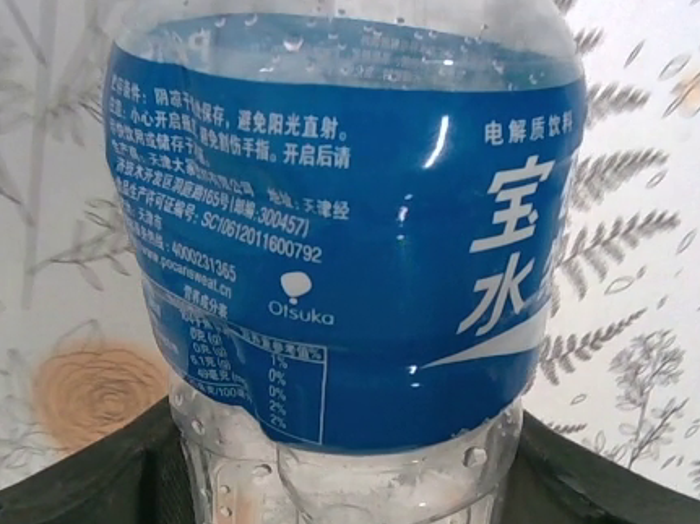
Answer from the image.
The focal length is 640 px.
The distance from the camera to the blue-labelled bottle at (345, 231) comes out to 6.9 cm.
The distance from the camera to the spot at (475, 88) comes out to 6.9 cm.
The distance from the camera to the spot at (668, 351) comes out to 20.2 cm.
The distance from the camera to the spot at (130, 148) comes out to 7.7 cm.
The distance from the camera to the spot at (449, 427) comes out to 8.6 cm.
